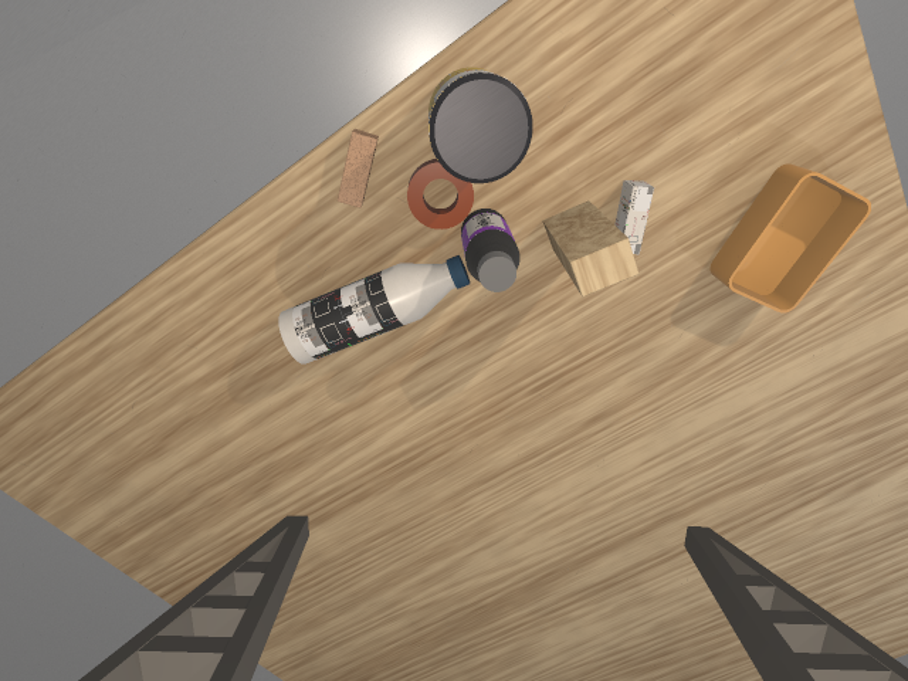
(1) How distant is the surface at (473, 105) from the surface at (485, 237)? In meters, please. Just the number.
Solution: 0.107
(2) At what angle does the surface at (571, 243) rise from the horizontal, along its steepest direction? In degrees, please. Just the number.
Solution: 90
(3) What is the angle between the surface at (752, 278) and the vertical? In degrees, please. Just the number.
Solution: 90
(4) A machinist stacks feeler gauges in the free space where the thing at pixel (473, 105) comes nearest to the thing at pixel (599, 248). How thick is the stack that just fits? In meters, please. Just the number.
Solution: 0.082
